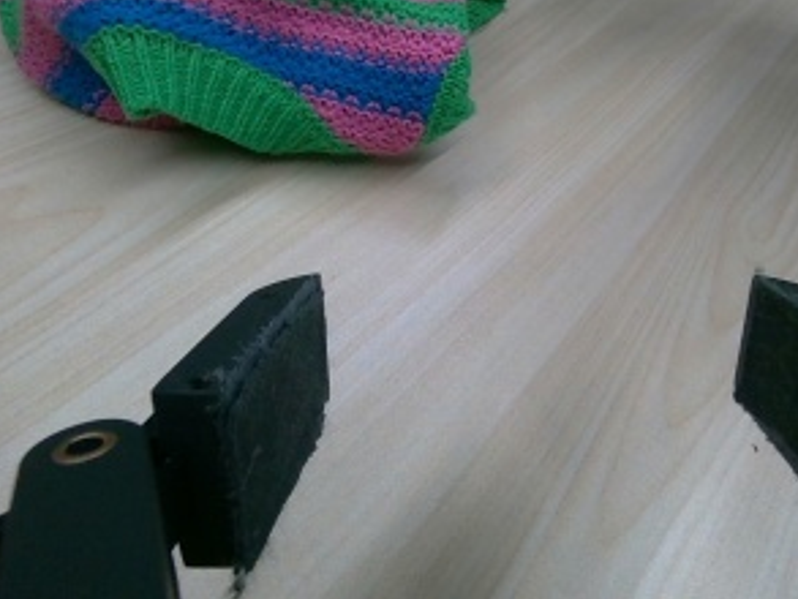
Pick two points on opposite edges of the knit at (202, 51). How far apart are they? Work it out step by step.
Actual size ≈ 14.8 cm
Endpoints: (14, 51), (467, 51)
Size in the image = 467 − 14 = 453 px
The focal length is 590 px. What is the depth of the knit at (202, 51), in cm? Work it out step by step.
Distance from the camera = focal length × actual size ÷ size in the image = 590 × 14.8 ÷ 453 = 19.3 cm
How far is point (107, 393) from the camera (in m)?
0.141
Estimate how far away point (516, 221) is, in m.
0.204
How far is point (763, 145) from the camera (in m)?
0.266
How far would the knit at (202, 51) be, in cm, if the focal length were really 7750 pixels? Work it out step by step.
Distance from the camera = focal length × actual size ÷ size in the image = 7750 × 14.8 ÷ 453 = 253.2 cm
